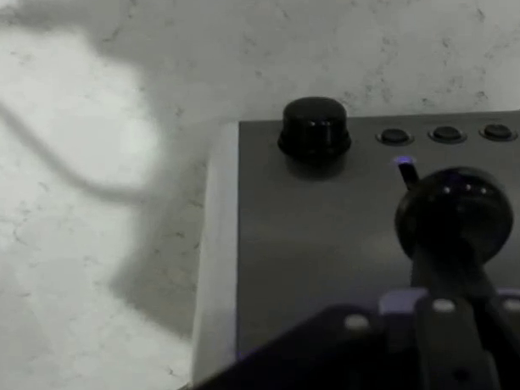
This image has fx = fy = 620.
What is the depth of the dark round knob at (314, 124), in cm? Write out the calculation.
True size ≈ 2.6 cm
Edge pixels: (314, 97), (314, 163)
Size in the image = 163 − 97 = 66 px
Distance = focal length × true size / size in the image = 620 × 2.6 / 66 = 24.4 cm
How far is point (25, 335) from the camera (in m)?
0.354
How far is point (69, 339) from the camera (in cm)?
36.0
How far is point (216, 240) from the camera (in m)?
0.205
